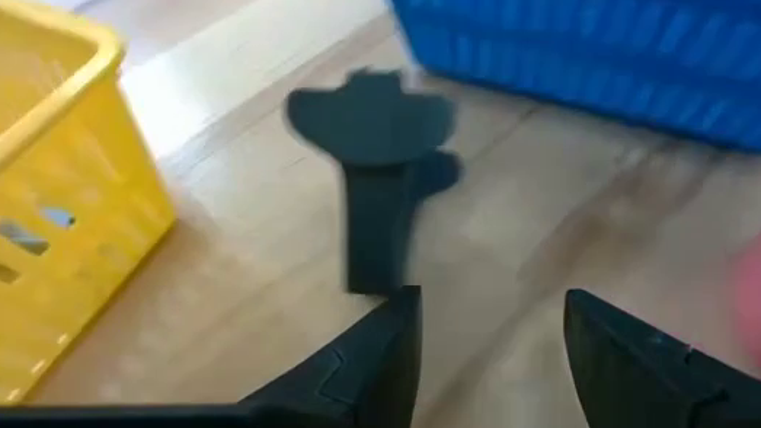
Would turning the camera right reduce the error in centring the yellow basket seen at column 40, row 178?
no
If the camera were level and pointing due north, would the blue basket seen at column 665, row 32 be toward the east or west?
east
